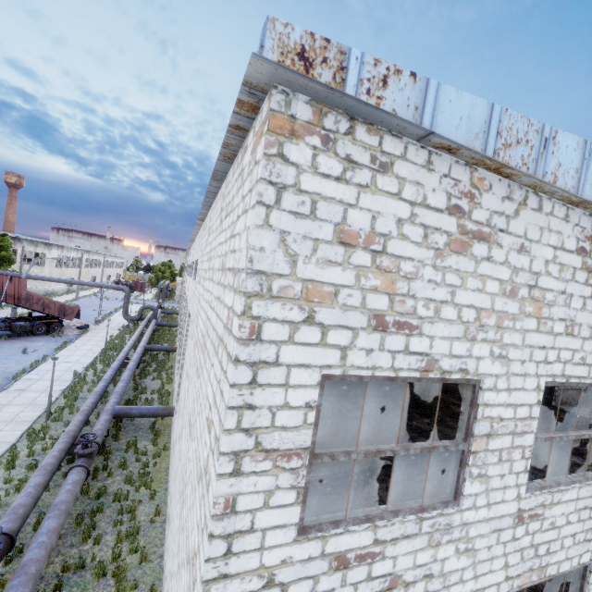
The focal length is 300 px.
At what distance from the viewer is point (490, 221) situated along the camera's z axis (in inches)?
176

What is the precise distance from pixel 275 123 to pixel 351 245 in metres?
1.60

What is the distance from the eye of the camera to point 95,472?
1233 centimetres

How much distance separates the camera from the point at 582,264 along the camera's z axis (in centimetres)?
539

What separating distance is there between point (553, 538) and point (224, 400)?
24.0ft

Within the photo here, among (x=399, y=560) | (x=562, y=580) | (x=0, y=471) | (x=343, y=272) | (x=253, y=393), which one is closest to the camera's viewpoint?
(x=253, y=393)

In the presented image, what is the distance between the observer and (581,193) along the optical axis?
186 inches

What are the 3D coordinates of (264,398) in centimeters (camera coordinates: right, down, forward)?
(-37, 117, 339)

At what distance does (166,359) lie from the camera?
91.7ft

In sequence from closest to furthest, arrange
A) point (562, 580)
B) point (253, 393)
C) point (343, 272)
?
1. point (253, 393)
2. point (343, 272)
3. point (562, 580)

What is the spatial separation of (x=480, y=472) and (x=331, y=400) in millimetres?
7039

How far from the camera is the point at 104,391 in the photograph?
17609mm

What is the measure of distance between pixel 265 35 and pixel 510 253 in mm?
4494

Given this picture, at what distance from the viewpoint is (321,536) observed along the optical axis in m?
3.85

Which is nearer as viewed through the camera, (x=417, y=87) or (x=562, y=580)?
(x=417, y=87)

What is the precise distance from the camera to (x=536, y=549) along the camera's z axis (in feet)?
18.6

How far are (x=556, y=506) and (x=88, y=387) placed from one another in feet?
79.1

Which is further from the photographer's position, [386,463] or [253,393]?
[386,463]

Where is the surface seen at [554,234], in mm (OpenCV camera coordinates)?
(4398, -1046, 5035)

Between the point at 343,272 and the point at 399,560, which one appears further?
the point at 399,560

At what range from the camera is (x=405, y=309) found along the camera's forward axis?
13.2 ft

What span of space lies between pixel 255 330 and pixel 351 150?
7.90 ft

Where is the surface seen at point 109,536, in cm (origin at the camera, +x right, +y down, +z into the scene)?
(-603, 780, 958)
